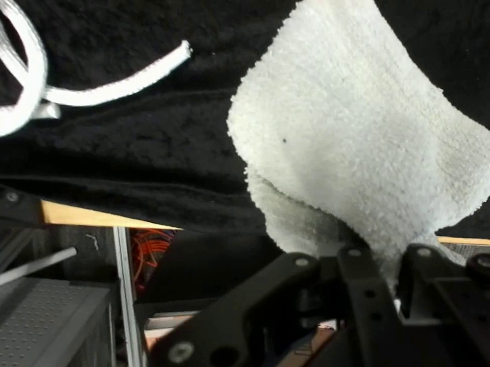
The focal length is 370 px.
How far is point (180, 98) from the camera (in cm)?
34.2
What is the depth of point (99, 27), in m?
0.320
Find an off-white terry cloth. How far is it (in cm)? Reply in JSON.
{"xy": [365, 154], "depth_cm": 14.0}
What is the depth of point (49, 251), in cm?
125.7
